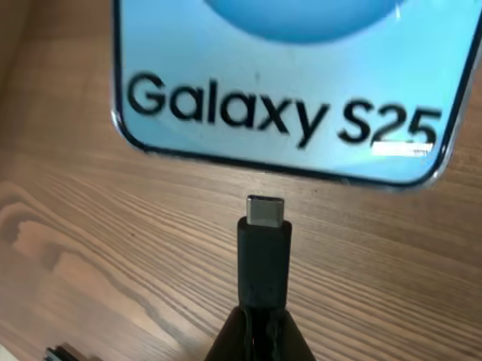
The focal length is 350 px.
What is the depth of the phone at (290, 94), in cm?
6.8
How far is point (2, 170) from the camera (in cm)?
64.1
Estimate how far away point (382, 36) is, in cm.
6.2
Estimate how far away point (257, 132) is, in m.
0.071
